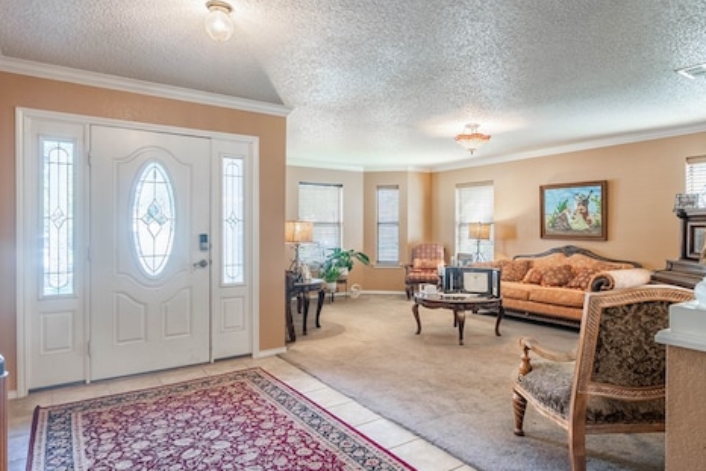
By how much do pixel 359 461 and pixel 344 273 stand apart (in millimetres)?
5707

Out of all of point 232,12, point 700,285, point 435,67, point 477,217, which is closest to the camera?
point 700,285

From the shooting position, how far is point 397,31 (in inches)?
109

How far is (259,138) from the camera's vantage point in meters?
4.48

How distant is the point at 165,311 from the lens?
4.06 m

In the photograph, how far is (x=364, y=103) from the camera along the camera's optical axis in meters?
4.42

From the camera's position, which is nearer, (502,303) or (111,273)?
(111,273)

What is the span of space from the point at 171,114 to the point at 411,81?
2.13m

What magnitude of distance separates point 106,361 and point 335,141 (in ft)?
12.7

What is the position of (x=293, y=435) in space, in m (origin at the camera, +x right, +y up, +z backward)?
(-0.36, -1.22, -2.76)

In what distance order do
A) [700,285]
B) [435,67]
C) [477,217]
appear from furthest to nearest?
[477,217] > [435,67] > [700,285]

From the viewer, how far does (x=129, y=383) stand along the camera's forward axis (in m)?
3.76

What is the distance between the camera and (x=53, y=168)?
369cm

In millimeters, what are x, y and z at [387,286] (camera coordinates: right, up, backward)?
(685, -1000, -8618)

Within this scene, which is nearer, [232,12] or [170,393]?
[232,12]

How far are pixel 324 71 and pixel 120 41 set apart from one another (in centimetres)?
140

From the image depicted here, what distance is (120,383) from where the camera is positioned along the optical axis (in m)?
3.77

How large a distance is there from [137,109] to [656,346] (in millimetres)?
4109

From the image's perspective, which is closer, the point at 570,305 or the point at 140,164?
the point at 140,164

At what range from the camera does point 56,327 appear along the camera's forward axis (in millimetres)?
3687

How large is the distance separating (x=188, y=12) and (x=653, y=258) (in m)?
5.70

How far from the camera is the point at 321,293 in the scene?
5.55m

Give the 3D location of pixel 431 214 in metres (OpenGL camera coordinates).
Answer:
(1.58, 0.42, -8.85)
